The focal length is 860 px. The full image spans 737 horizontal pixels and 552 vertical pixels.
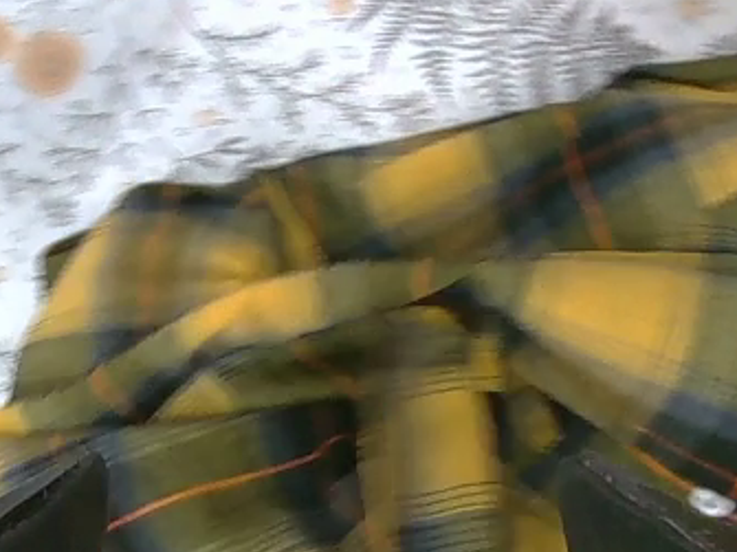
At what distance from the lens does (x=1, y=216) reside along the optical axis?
0.46 meters

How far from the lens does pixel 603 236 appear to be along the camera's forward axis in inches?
13.44

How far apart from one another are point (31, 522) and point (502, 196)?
1.006ft

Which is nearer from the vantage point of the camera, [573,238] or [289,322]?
[289,322]

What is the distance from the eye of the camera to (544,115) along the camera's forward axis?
0.40 m

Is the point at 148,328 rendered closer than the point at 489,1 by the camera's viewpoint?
Yes

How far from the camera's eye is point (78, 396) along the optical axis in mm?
329

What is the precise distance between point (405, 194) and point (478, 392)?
5.27 inches

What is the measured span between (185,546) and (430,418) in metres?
0.10

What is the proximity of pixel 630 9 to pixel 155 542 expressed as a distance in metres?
0.35

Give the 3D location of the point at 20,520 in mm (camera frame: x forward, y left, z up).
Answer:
(111, 47, -33)

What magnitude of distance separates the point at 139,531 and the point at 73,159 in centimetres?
23.3

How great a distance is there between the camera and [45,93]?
47.5 centimetres

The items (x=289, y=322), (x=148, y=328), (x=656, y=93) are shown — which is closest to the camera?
(x=289, y=322)

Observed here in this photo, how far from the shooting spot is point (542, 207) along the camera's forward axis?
36.8 centimetres

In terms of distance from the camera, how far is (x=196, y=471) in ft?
1.03

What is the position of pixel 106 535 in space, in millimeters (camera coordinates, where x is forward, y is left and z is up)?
(310, 98, -97)

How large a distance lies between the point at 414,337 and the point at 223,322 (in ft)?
0.23

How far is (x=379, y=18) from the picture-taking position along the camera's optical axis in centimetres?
47.2

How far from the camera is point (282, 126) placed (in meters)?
0.46

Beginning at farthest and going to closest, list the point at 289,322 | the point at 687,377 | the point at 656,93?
the point at 656,93 > the point at 289,322 > the point at 687,377

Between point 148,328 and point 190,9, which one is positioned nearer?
point 148,328

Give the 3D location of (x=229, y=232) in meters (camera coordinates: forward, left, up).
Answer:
(0.367, 0.059, 0.018)
